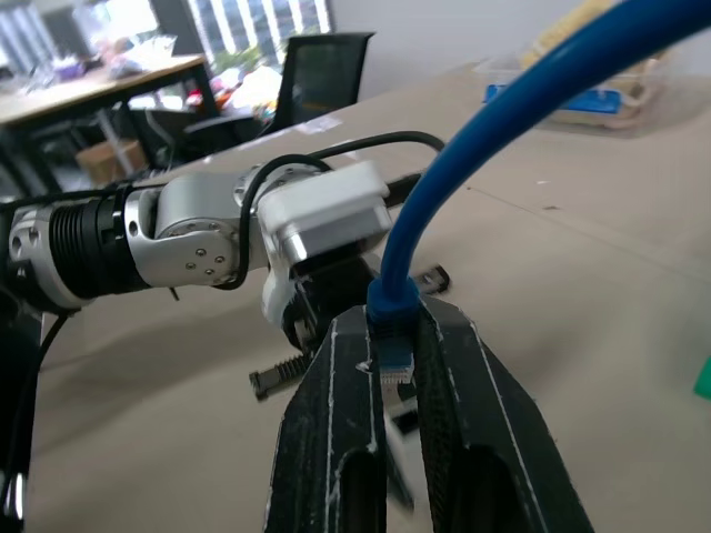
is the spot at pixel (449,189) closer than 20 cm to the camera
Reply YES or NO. YES.
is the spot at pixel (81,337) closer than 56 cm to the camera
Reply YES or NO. YES.
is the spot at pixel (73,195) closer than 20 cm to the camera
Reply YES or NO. NO.
